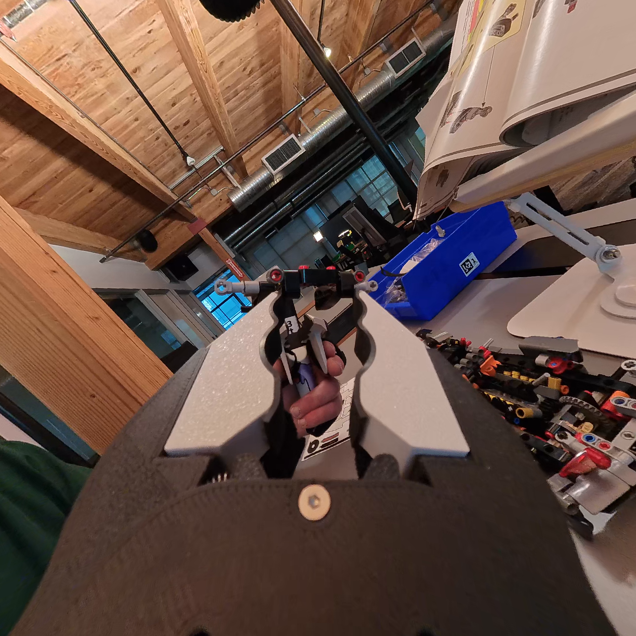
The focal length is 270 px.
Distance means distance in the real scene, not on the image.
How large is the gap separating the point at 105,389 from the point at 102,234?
4.730 metres

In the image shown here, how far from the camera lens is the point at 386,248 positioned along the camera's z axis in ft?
9.820

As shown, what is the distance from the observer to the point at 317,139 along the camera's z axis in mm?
4502

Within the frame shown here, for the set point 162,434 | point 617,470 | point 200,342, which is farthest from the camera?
point 200,342

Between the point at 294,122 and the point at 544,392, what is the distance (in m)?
5.549

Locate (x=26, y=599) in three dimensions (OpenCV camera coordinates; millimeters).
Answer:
(-271, 261, 247)

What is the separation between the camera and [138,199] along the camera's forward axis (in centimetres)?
398.8

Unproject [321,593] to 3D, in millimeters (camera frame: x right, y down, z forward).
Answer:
(1, 41, 39)

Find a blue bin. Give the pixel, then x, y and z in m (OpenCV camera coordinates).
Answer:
(447, 261), at (0.242, -0.105, 0.498)

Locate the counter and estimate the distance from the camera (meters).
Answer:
[482,309], 0.418 meters

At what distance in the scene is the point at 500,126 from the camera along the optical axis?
225 millimetres

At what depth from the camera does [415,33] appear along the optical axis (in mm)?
4164

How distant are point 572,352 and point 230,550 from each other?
0.256 metres

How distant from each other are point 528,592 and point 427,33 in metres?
6.753

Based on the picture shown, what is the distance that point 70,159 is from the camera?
2.785 meters

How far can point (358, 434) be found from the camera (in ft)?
0.248

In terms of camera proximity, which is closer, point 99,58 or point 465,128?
point 465,128

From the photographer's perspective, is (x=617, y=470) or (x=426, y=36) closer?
(x=617, y=470)

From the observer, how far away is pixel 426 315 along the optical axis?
0.496 m
